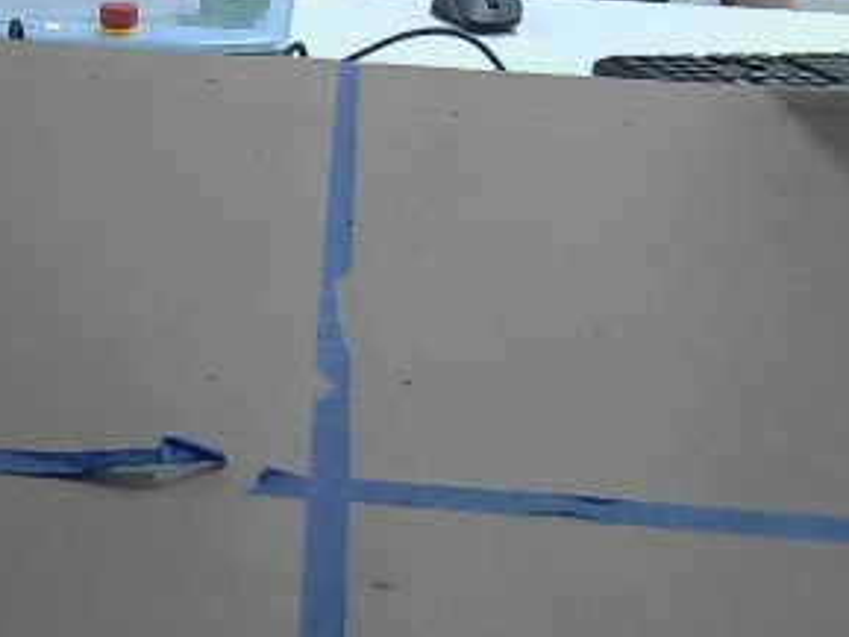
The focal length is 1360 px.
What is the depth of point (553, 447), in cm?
35.4
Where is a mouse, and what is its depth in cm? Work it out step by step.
Pixel: (480, 1)
Edges: (433, 1), (518, 1)
Apparent size = 518 - 433 = 85 px
Physical size ~ 7.7 cm
Distance = focal length * physical size / apparent size = 1360 * 7.7 / 85 = 123.2 cm
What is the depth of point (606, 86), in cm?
67.0
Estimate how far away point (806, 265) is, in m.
0.47
